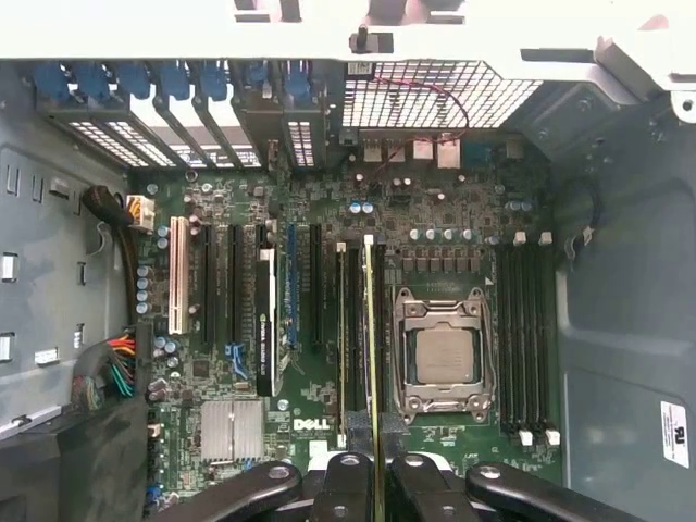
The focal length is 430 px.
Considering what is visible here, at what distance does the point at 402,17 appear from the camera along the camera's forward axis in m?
0.36

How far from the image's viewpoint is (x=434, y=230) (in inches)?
13.20

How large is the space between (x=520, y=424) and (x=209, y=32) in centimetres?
32.3

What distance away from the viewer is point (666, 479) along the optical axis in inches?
8.99

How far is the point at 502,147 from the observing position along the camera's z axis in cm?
33.1

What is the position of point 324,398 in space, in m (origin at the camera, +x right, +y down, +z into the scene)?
(-0.016, 0.099, 0.325)

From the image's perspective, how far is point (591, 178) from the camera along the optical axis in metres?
0.29

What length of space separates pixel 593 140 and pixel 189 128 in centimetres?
24.1

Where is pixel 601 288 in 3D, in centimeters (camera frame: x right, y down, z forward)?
(17.2, 1.4, 28.7)

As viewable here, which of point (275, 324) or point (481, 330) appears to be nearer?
point (275, 324)

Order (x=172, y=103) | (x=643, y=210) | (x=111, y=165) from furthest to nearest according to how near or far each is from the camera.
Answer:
(x=111, y=165) > (x=643, y=210) > (x=172, y=103)

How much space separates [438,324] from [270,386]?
13.8cm

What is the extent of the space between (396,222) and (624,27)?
182mm

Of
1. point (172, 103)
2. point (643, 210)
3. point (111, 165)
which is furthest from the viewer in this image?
point (111, 165)

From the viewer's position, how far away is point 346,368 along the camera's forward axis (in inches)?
12.80

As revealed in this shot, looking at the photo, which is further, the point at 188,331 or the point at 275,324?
the point at 188,331

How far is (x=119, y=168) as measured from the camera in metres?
0.31

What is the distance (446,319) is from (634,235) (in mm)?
133

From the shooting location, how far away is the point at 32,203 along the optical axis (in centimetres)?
22.2

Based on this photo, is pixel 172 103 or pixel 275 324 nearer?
pixel 172 103

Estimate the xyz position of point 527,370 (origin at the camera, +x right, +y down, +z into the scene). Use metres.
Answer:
(0.140, 0.079, 0.329)

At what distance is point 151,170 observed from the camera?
0.33m

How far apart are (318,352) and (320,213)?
10.7 cm
